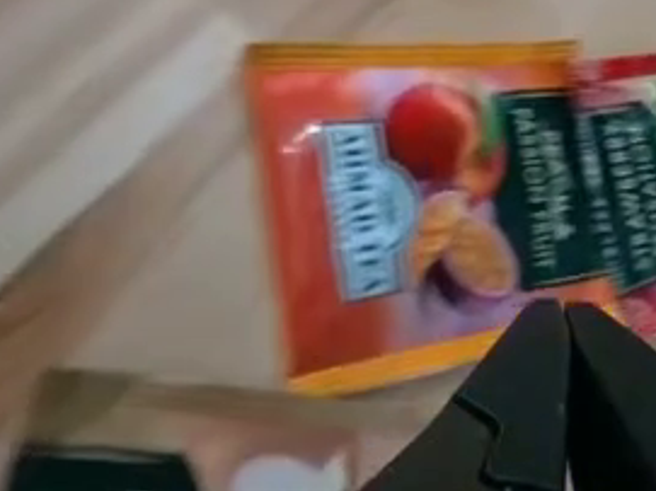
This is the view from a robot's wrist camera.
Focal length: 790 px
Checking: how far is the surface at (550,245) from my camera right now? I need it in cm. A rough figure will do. 17 centimetres or so.
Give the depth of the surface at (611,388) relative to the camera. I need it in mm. Around 75 millimetres.
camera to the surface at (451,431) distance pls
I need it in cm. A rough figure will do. Its depth is about 7 centimetres.
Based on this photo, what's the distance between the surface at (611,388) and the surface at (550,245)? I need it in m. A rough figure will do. The distance is about 0.10 metres.
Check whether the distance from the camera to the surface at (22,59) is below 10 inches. yep
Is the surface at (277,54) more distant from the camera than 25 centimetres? nope
